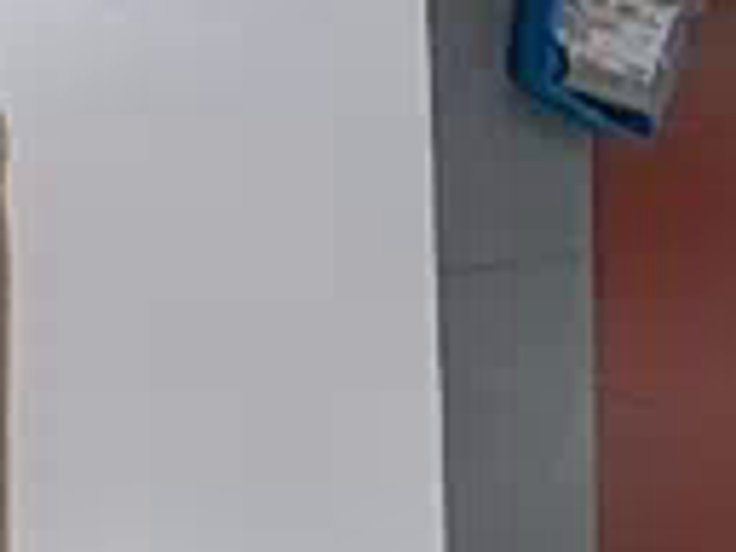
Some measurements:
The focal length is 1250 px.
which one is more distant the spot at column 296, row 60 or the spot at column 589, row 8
The spot at column 589, row 8.
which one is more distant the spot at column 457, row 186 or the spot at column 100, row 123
The spot at column 457, row 186.
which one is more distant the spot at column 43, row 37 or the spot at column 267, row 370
The spot at column 267, row 370.
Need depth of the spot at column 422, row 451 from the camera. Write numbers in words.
Three hundred eighty-seven millimetres.
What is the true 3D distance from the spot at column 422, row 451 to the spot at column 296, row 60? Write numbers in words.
One hundred twenty-five millimetres.
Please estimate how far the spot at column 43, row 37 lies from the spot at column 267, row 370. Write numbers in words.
One hundred ten millimetres.
